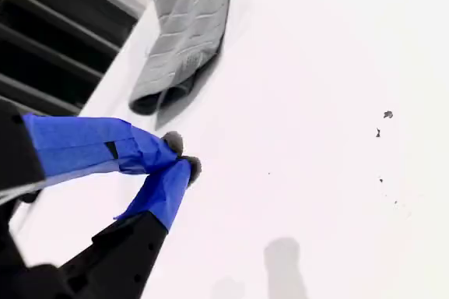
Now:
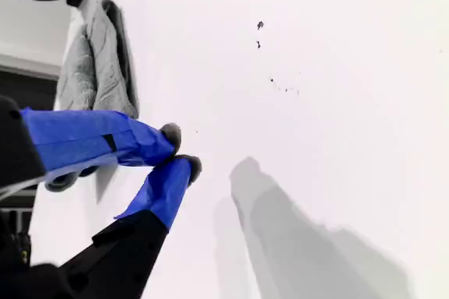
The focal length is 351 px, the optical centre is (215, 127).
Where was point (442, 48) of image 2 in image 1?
out of view
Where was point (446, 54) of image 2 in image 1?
out of view
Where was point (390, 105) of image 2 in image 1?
out of view
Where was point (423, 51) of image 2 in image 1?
out of view
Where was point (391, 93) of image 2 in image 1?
out of view
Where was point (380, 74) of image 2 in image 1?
out of view
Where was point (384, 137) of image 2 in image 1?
out of view
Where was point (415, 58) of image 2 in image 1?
out of view
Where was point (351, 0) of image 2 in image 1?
out of view
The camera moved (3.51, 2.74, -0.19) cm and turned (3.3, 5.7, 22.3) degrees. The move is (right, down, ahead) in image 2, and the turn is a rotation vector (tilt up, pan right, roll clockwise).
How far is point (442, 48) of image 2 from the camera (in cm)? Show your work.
In image 1: out of view, so can't triangulate
Depth by eye ≈ 9.8 cm
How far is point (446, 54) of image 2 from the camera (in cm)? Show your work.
In image 1: out of view, so can't triangulate
Depth by eye ≈ 9.7 cm
